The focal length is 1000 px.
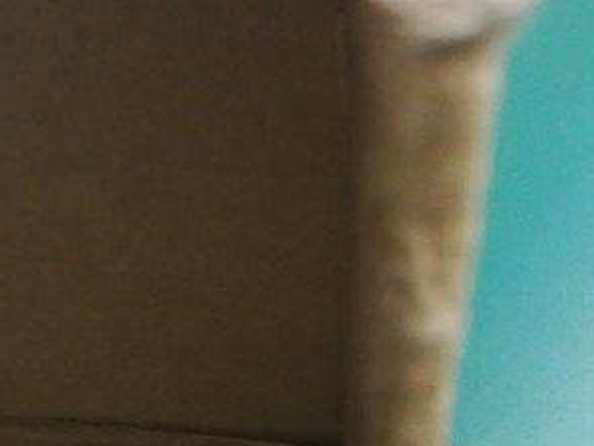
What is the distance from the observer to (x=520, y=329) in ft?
0.778

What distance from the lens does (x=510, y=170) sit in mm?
263

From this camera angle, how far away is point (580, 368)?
0.229 m

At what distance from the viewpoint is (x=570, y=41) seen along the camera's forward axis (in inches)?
11.18

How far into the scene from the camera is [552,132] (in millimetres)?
267
